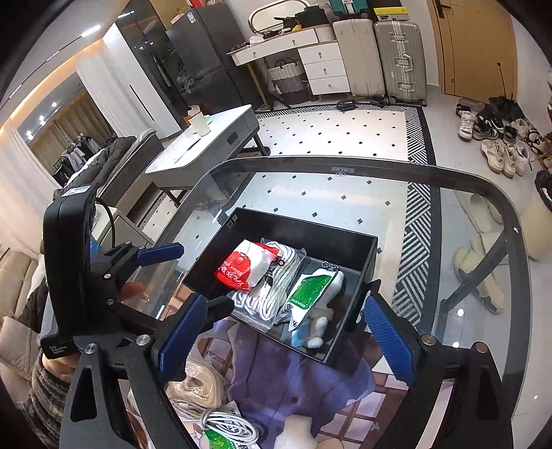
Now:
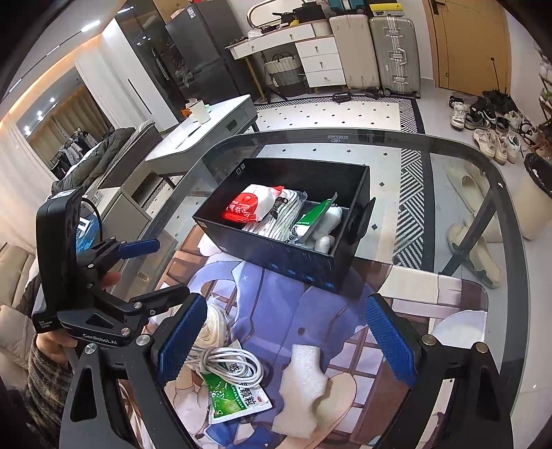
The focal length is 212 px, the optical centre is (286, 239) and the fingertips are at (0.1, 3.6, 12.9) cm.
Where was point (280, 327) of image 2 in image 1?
[275, 394]
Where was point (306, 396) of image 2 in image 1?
out of view
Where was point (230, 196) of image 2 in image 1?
[223, 253]
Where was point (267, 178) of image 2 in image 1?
[263, 232]
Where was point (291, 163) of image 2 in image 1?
[289, 221]
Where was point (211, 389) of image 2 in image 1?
[211, 440]
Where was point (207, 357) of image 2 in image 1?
[207, 419]
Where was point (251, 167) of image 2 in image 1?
[244, 219]
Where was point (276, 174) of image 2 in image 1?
[272, 229]
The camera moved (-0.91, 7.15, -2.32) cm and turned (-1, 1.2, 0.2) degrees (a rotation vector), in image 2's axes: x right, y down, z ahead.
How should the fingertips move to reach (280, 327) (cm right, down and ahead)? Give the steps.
Match in image 1: (275, 394)
Lens distortion: too large to triangulate
Estimated depth ~ 21.0 cm
Right of the camera ~ -0.6 cm
Down from the camera ~ 9.3 cm
Offset = (right, down, depth) - fingertips = (-0.6, 9.3, 21.0) - (0.1, 3.6, 12.9) = (-0.7, 5.7, 8.1) cm
Between the fingers? no
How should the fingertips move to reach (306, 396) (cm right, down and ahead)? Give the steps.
Match in image 1: out of view, so can't triangulate
Estimated depth ~ 14.4 cm
Right of the camera ~ 1.7 cm
Down from the camera ~ 13.4 cm
Offset = (right, down, depth) - fingertips = (1.7, 13.4, 14.4) - (0.1, 3.6, 12.9) = (1.6, 9.8, 1.5) cm
Between the fingers? no
